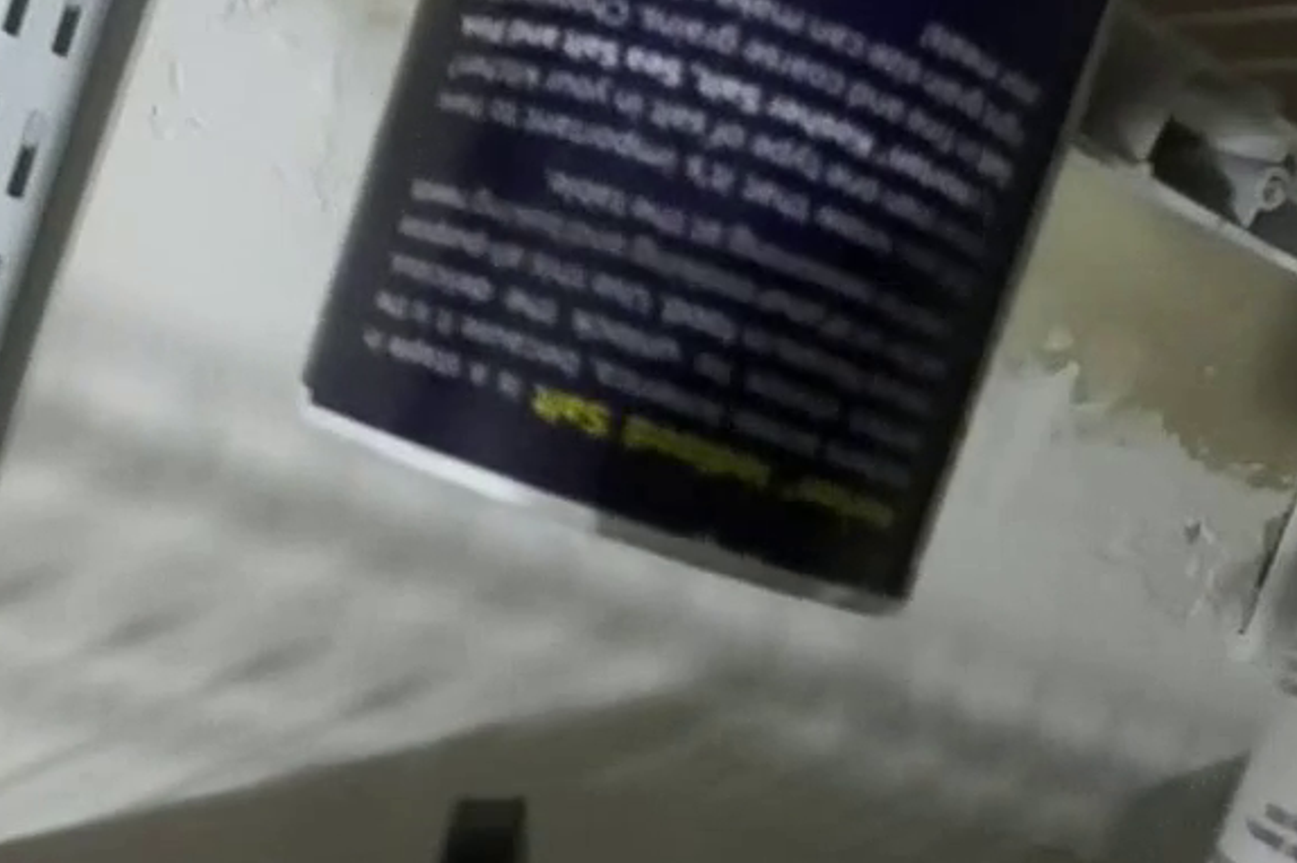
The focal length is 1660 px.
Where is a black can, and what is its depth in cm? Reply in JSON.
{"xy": [762, 10], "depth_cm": 17.4}
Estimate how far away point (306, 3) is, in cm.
39.5
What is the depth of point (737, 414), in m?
0.182
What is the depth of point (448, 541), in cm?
44.2
